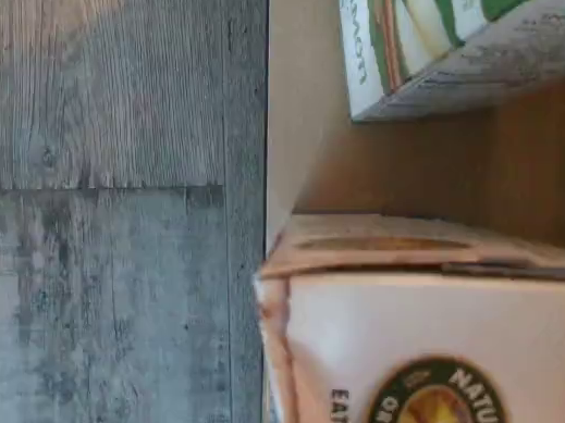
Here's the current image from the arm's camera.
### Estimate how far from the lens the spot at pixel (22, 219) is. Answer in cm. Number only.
37.2

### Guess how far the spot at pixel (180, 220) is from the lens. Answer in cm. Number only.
37.3

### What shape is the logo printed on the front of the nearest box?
Round

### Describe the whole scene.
A close-up view looks down on two printed cartons on a plain brown surface, one in the lower right and a green-and-white one in the upper right. The left side shows a weathered, wood-grain surface with plank-like seams. The nearest carton is pale with a printed emblem and is slightly blurry.

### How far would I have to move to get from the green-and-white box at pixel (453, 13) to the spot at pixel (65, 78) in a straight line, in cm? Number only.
28.2

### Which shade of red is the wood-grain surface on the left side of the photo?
Grey

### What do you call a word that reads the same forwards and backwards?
A palindrome

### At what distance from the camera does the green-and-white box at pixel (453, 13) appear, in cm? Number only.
14.1

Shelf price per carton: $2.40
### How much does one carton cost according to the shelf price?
One carton costs $2.40.

